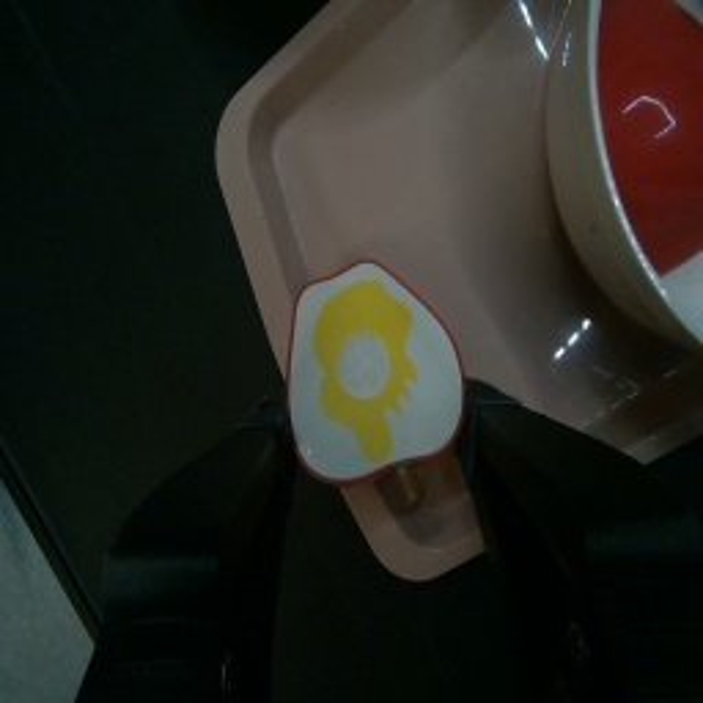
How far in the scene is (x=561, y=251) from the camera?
0.470ft

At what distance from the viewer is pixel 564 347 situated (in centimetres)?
14.5

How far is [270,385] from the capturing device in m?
0.172
